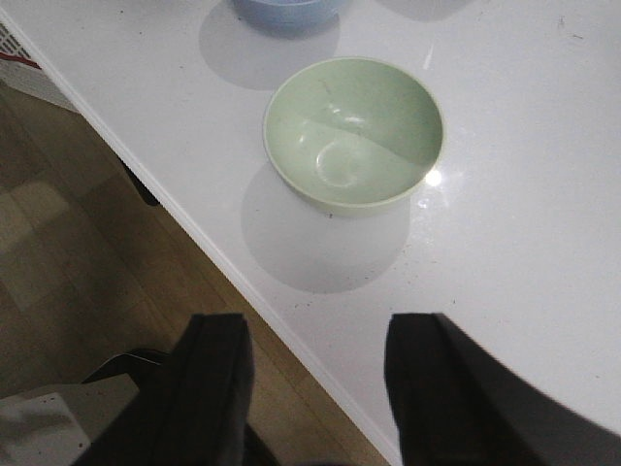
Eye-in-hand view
Q: Is the point at column 586, row 97 nearer the camera than the point at column 172, row 236, or is it the reverse?
a: the point at column 172, row 236
b: the point at column 586, row 97
A: b
Q: Please identify which of the point at column 551, row 210 and the point at column 197, row 406 is nearest the camera.
a: the point at column 551, row 210
b: the point at column 197, row 406
A: b
Q: please estimate depth for the point at column 373, row 99
a: 39.8 cm
b: 85.0 cm
A: a
Q: What's the range from the camera to the point at column 300, row 306?
a: 35.7 cm
b: 99.9 cm
c: 21.4 cm
d: 59.8 cm
A: a
Q: Could you estimate how far the point at column 375, row 75 is from the camera?
a: 38.1 cm
b: 54.8 cm
A: a
